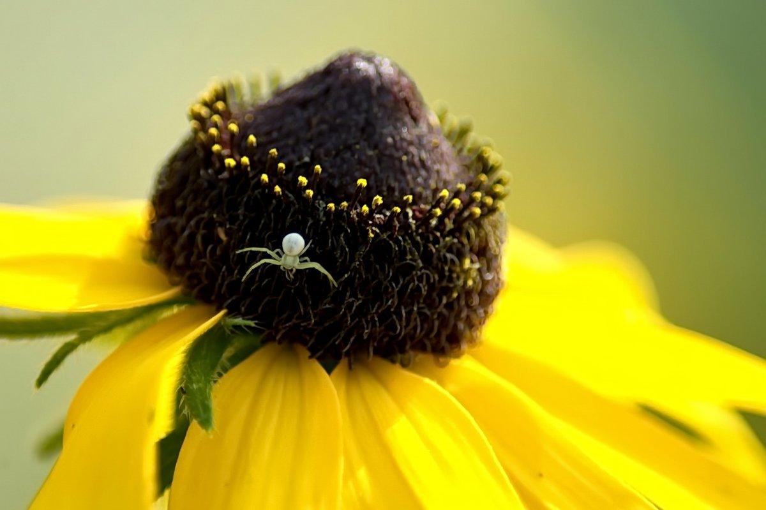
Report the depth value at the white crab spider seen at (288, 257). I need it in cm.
6.1 cm

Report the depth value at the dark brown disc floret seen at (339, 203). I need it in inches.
2.5 in

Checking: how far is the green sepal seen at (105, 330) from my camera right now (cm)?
6.3 cm

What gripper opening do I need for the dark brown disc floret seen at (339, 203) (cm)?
1.7 cm

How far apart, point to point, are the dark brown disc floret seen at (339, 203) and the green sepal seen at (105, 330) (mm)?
13 mm

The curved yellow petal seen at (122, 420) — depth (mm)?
55 mm

